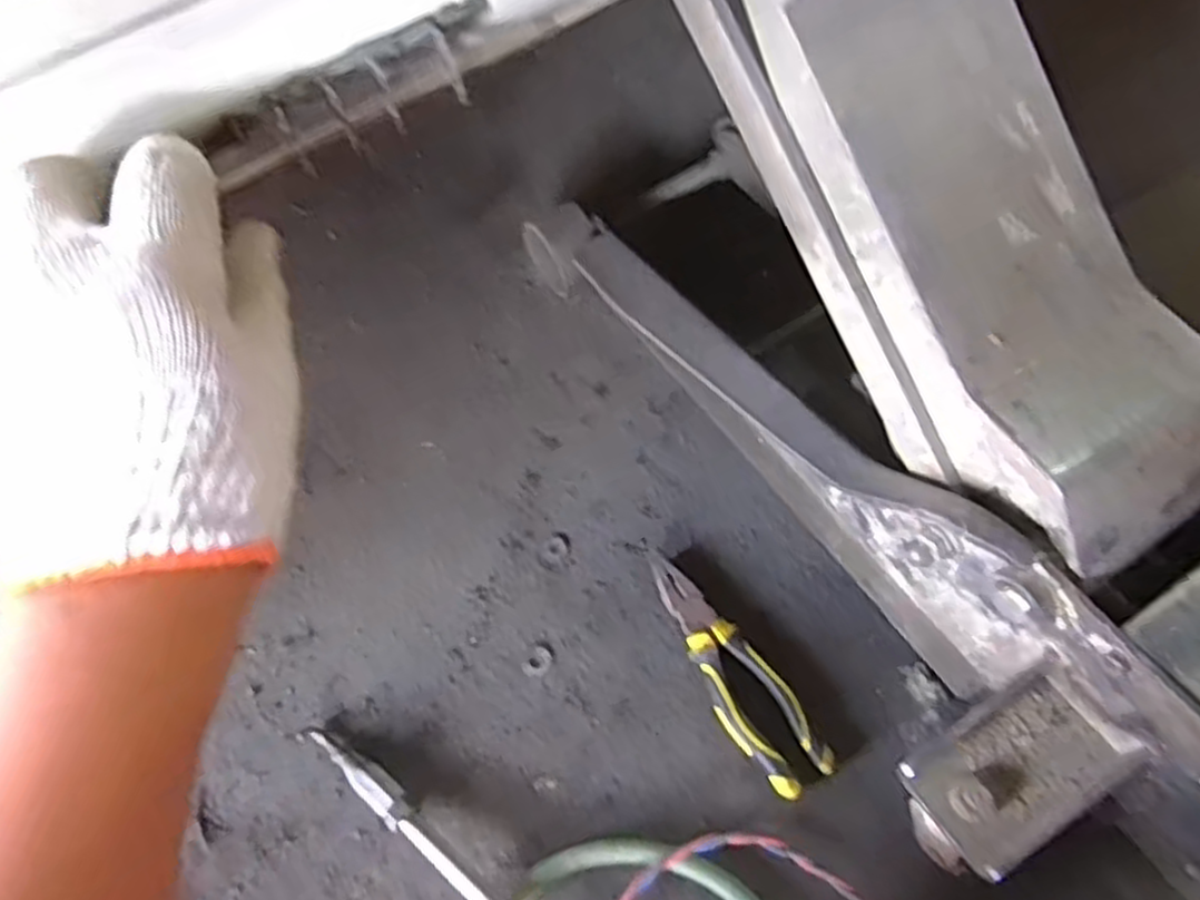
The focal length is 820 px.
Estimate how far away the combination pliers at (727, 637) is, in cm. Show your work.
Opposite edges: (657, 553), (825, 776)
Physical span parallel to the image plane: about 21.8 cm
Apparent span = sqrt((825 - 657)^2 + (776 - 553)^2) = 279 px
Depth = focal length * physical span / apparent span = 820 * 21.8 / 279 = 64.1 cm
